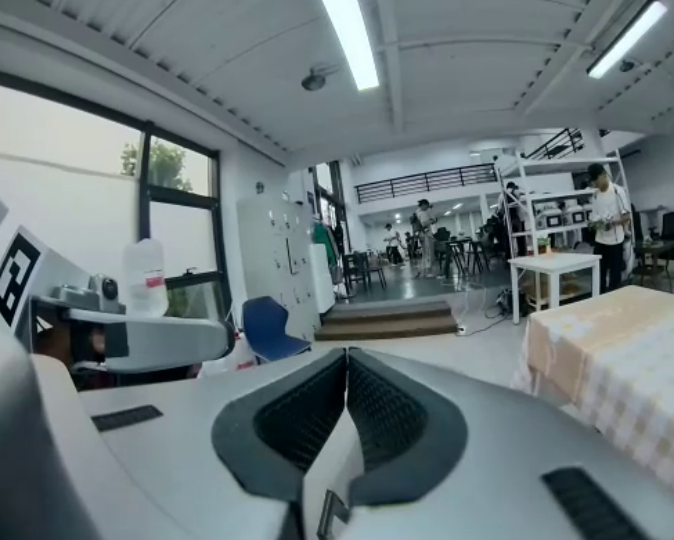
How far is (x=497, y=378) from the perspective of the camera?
129.0cm

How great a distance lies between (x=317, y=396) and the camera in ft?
0.28

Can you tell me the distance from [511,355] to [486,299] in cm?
123.1

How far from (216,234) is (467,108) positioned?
3.64 meters

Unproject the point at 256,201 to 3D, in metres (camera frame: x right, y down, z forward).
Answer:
(-0.849, -0.702, 2.045)

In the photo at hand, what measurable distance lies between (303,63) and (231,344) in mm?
2222

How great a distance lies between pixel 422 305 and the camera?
278.1 cm

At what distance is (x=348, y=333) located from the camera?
8.658 ft

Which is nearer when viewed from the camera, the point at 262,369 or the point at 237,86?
the point at 262,369

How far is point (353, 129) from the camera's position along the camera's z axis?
2.56 metres

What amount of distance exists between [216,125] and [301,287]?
82.06 inches

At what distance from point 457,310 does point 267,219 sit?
105.82 inches

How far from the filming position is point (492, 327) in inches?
80.45

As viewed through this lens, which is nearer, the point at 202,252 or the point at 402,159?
the point at 202,252

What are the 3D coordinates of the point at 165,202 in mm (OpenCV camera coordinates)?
(-1620, -581, 1594)

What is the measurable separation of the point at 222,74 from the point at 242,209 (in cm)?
135.1

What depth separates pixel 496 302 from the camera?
2366mm

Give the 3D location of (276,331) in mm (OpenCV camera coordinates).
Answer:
(-522, 534, 1764)

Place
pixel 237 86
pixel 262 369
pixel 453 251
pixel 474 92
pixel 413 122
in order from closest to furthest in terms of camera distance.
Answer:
pixel 262 369 < pixel 237 86 < pixel 474 92 < pixel 413 122 < pixel 453 251

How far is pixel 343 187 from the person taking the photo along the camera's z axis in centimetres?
416.1

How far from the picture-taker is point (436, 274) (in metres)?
3.92

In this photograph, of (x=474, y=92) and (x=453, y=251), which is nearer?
(x=474, y=92)

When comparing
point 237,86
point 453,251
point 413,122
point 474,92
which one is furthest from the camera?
point 453,251
